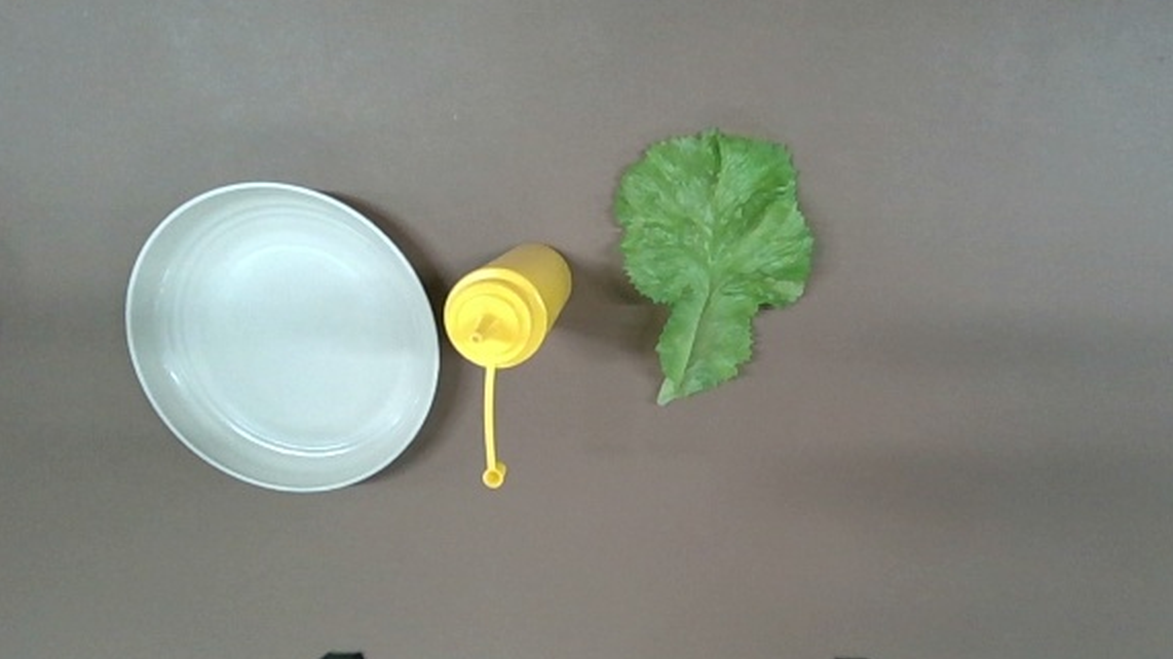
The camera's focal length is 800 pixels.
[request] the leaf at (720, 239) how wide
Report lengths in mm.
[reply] 108 millimetres.
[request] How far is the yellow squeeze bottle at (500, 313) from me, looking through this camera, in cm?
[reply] 35.7 centimetres.
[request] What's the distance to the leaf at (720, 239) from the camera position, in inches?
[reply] 18.9 inches.
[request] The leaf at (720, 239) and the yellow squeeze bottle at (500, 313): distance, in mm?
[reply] 173 millimetres.
